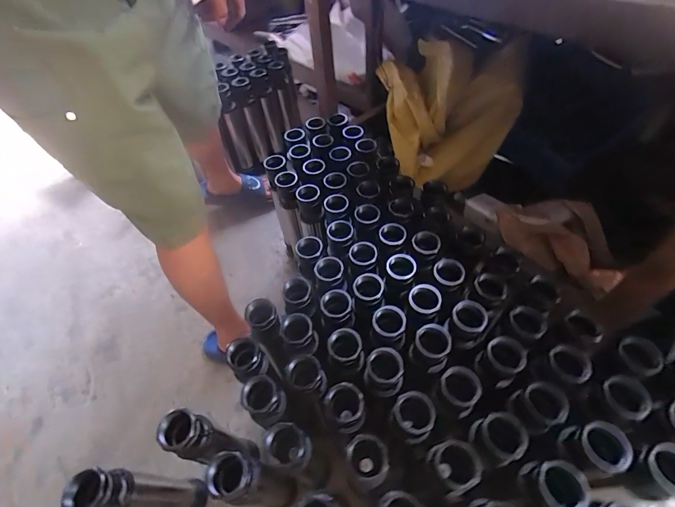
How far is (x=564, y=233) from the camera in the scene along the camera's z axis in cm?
80.9

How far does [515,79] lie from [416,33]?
0.68 m

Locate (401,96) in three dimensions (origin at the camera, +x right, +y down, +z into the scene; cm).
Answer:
(19.9, -49.3, 106.4)

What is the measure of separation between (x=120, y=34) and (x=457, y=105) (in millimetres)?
923

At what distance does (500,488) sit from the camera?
503 mm

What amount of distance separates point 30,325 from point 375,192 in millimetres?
1084

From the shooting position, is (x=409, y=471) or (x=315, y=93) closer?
(x=409, y=471)

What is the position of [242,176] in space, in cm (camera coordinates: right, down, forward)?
(-33.8, -27.5, 118.6)

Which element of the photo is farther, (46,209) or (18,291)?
(46,209)

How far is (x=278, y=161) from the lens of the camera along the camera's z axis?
854mm

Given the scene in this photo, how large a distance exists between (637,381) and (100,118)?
31.85 inches

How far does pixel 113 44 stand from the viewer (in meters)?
0.41

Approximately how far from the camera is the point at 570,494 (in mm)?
437

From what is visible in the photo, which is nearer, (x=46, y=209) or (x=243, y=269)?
(x=243, y=269)

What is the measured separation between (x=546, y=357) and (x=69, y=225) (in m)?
1.60

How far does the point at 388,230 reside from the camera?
694 millimetres

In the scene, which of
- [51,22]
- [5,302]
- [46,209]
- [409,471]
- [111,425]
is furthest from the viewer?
[46,209]

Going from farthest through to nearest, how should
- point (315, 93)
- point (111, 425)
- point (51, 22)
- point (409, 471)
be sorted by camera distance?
1. point (315, 93)
2. point (111, 425)
3. point (409, 471)
4. point (51, 22)

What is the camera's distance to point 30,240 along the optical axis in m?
1.24

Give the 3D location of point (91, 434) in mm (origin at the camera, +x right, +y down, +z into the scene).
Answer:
(-622, 455, 841)

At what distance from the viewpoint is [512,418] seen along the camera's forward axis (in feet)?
1.60

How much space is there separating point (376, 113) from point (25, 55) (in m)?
1.06

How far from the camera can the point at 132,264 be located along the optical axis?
1.16 m
